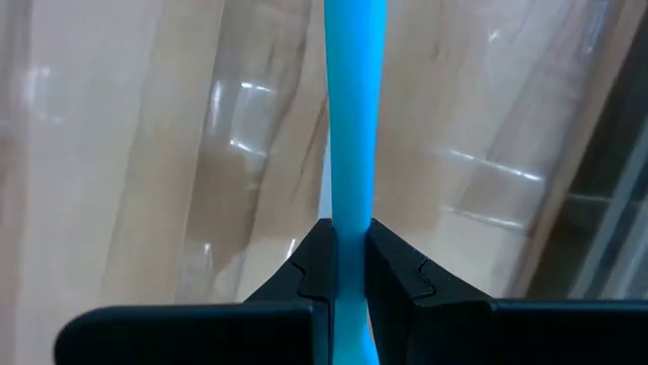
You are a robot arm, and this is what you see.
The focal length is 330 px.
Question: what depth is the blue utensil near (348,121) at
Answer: 8.4 cm

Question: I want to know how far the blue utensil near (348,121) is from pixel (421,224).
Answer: 7.8 cm

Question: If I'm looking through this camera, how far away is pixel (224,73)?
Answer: 12.9 cm

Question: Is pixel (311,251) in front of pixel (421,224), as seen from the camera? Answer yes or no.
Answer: yes

